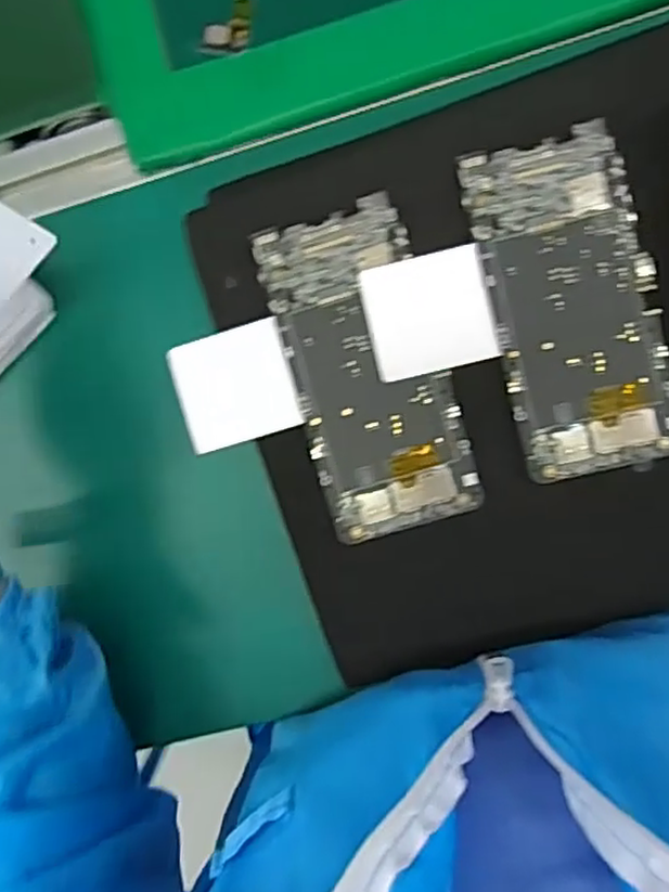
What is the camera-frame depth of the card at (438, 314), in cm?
34.5
